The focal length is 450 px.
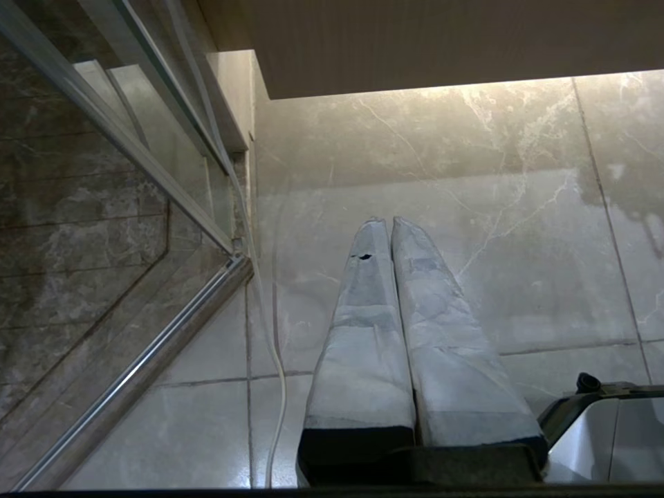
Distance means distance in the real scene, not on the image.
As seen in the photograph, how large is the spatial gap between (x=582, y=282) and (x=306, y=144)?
477 millimetres

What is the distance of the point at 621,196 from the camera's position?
2.304ft

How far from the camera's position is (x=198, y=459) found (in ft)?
1.967

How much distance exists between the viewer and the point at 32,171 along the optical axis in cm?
70.6

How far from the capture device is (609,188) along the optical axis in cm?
70.7

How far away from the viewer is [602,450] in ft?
1.308

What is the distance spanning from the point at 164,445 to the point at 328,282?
1.017ft

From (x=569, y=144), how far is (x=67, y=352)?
816 mm

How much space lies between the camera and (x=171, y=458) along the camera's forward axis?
1.968ft

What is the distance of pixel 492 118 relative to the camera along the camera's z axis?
2.449ft

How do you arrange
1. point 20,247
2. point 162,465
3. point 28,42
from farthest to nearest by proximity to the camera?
1. point 20,247
2. point 162,465
3. point 28,42

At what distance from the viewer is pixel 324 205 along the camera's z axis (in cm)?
70.7

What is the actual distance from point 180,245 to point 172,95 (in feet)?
0.818

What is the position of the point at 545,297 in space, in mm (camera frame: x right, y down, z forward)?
(317, 71, 660)

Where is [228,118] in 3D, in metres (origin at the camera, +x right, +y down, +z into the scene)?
(-0.135, -0.171, 0.600)

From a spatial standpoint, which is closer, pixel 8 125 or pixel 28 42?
pixel 28 42

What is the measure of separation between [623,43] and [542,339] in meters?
0.390

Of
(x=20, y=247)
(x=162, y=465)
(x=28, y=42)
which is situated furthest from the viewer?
(x=20, y=247)

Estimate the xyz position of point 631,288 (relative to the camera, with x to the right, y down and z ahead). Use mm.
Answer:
(448, 59, 661)

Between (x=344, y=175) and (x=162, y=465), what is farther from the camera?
(x=344, y=175)

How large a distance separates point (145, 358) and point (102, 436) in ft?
0.385

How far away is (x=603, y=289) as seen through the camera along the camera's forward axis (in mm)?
661
